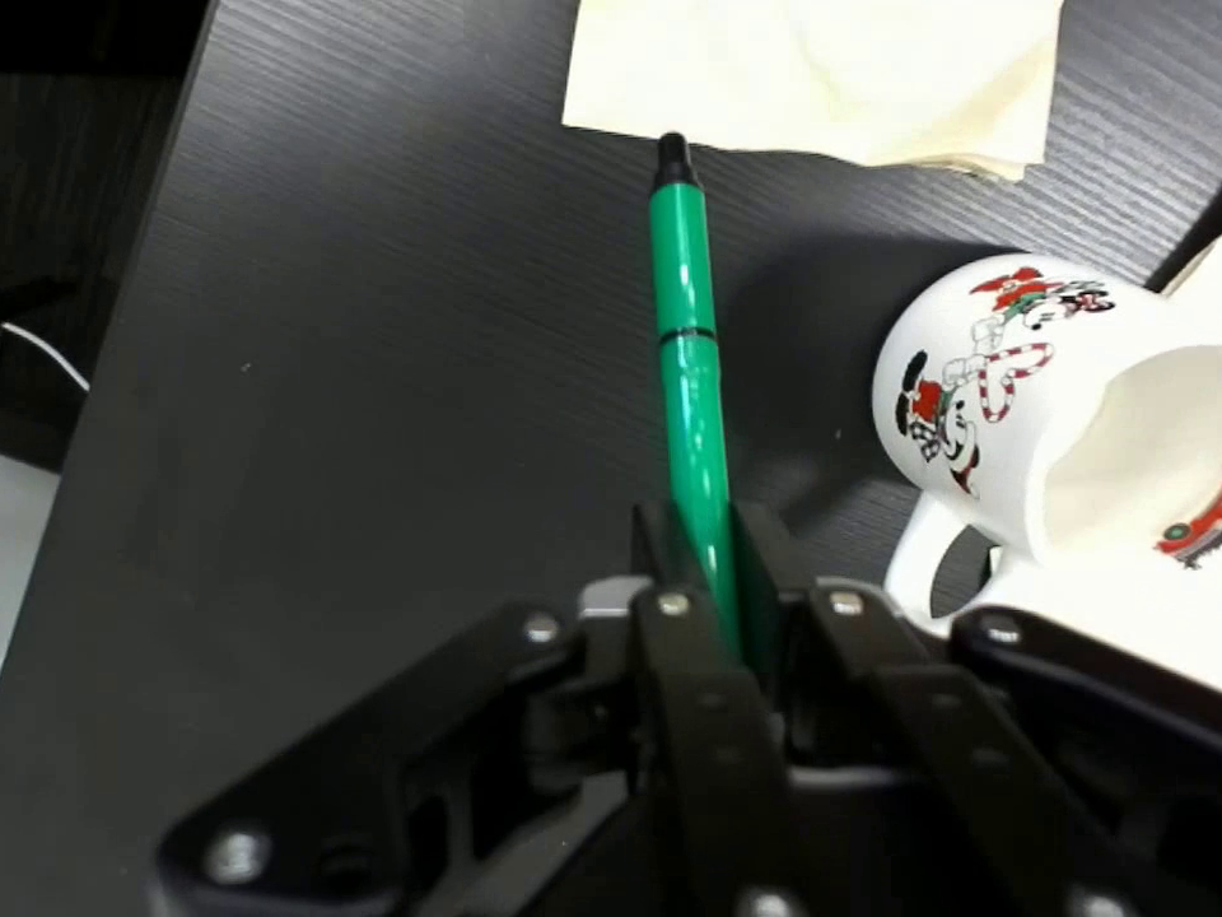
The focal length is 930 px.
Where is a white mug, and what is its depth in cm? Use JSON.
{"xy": [1092, 367], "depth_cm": 26.1}
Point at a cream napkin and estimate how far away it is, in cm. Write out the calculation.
Pixel: (866, 80)
Edges: (574, 42), (1050, 91)
Size in the image = sqrt((1050 - 574)**2 + (91 - 42)**2) = 479 px
Physical size ~ 16.1 cm
Depth = focal length * physical size / size in the image = 930 * 16.1 / 479 = 31.3 cm
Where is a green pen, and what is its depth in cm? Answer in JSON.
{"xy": [691, 373], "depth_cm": 17.7}
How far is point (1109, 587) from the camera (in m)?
0.288
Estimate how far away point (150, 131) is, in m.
1.131
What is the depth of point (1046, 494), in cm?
35.4
